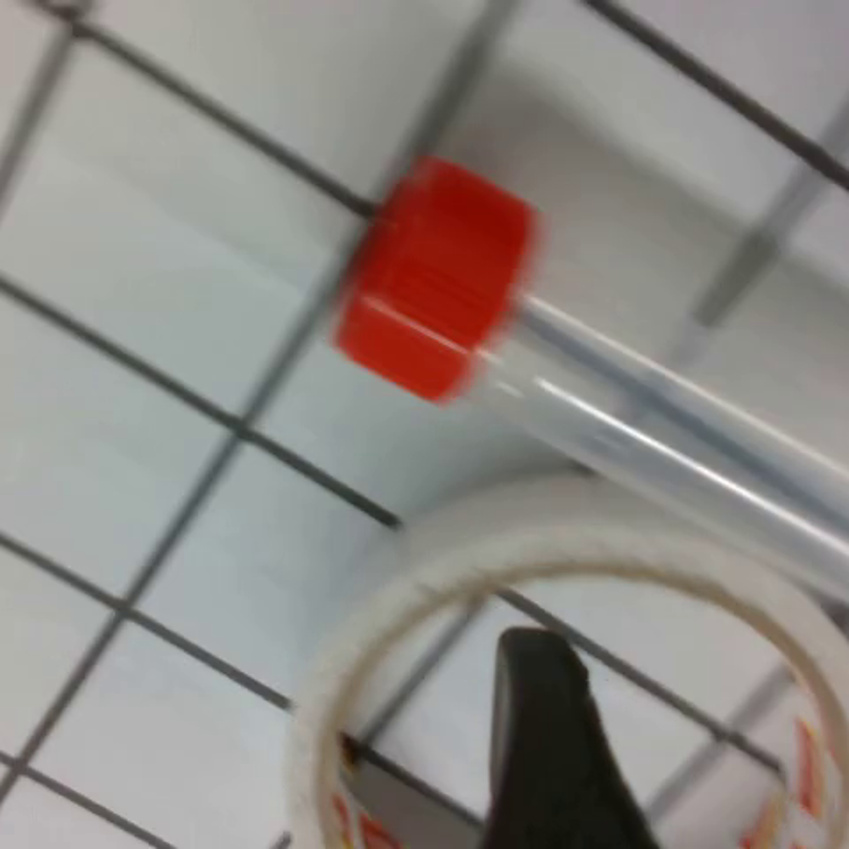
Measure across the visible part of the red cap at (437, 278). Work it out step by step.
Physical size ~ 2.8 cm
Opposite edges: (384, 377), (490, 183)
Size in the image = sqrt((490 - 384)**2 + (377 - 183)**2) = 221 px
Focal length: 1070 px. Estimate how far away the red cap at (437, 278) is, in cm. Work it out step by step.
Depth = focal length * physical size / size in the image = 1070 * 2.8 / 221 = 13.6 cm
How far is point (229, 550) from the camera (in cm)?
17.9
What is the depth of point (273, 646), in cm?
18.5
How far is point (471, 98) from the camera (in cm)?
15.3
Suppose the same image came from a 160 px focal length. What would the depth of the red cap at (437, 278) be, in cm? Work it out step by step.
Depth = focal length * physical size / size in the image = 160 * 2.8 / 221 = 2.0 cm
